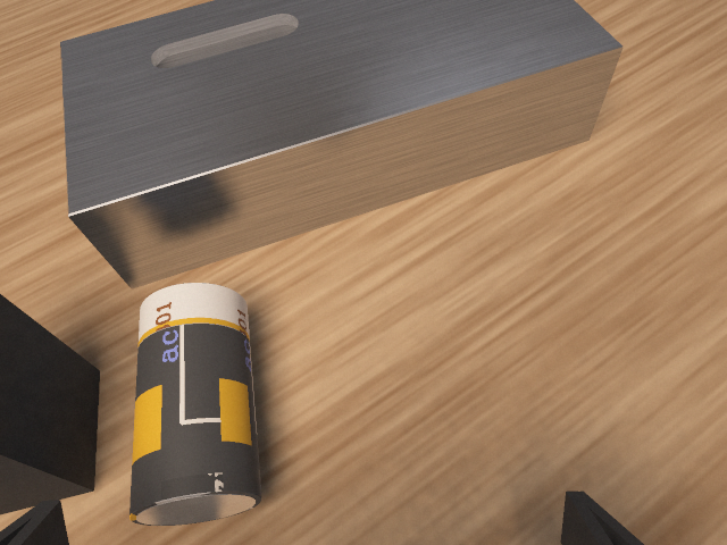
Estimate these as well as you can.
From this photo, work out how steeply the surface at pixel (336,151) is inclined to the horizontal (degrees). 90
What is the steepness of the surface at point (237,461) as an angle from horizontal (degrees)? 57
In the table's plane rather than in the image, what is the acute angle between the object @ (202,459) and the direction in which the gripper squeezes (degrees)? 80
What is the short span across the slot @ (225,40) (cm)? 1.6
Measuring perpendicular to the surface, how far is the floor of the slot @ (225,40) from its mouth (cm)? 0.5
